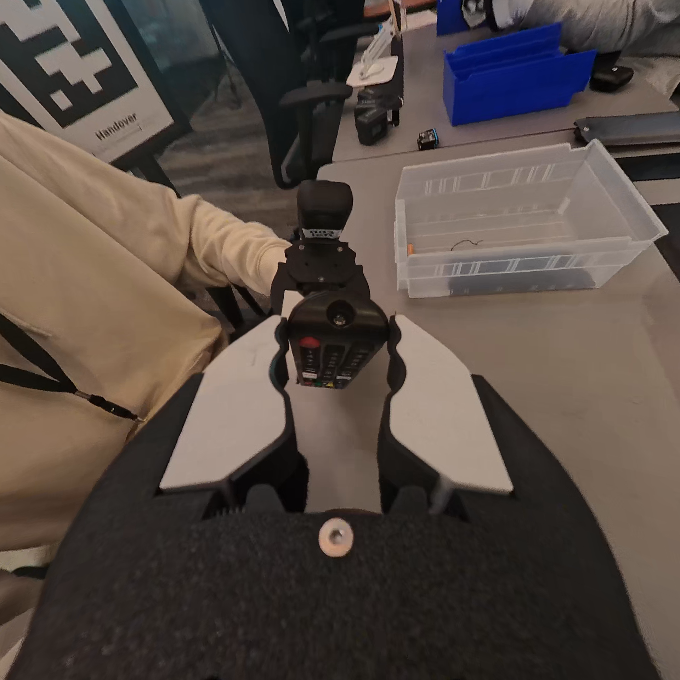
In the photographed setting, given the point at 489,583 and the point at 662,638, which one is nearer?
the point at 489,583

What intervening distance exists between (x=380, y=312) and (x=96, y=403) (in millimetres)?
384

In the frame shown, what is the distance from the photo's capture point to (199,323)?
461mm

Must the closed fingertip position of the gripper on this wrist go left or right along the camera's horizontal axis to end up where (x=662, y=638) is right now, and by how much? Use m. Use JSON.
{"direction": "right", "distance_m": 0.263}

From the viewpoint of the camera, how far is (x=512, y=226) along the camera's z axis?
499 millimetres

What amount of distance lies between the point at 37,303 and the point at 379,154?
74.3cm

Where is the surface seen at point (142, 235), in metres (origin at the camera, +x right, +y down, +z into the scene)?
(-0.294, -0.156, 0.426)

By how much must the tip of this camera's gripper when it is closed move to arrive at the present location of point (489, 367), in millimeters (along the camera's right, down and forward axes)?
(199, 46, 236)

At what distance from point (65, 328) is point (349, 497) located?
1.266 feet

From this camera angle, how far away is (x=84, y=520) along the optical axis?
5.5 centimetres

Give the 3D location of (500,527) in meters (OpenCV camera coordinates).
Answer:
(0.031, 0.036, 0.054)

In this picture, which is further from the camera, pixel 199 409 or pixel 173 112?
pixel 173 112

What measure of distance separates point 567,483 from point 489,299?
42.3 centimetres

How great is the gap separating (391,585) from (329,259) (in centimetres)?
28.5

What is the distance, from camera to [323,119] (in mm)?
1243

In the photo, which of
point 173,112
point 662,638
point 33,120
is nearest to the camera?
point 662,638

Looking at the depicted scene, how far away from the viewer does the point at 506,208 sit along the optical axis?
1.673 ft

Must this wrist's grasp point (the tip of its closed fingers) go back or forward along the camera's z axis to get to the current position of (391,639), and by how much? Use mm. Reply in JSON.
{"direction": "back", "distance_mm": 104}

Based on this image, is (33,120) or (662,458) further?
(33,120)

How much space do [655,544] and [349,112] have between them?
45.07 inches

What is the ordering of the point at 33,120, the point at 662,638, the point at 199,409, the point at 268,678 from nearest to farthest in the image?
the point at 268,678, the point at 199,409, the point at 662,638, the point at 33,120

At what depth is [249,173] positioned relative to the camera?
88.34 inches

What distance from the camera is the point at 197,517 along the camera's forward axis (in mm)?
55

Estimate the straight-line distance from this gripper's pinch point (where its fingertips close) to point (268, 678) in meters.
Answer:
0.12

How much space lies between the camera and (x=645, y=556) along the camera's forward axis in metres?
0.26

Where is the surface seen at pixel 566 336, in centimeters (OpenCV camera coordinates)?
(30.2, -0.4, 38.0)

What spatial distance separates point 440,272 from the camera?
40.0 cm
